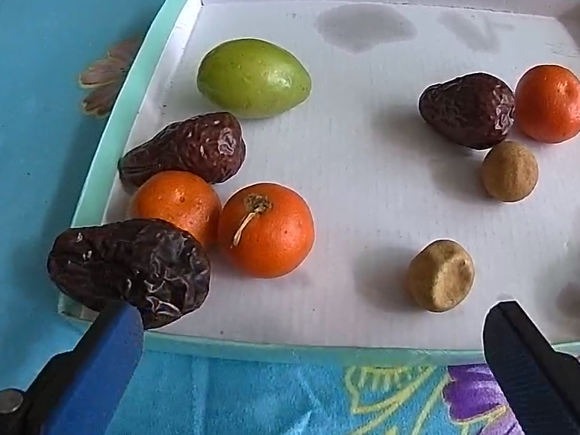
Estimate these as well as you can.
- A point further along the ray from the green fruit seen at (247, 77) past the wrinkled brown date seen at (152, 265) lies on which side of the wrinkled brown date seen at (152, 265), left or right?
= left
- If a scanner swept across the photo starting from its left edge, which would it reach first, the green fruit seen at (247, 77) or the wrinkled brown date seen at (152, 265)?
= the wrinkled brown date
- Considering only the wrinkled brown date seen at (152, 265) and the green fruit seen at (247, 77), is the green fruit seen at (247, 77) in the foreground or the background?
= the background
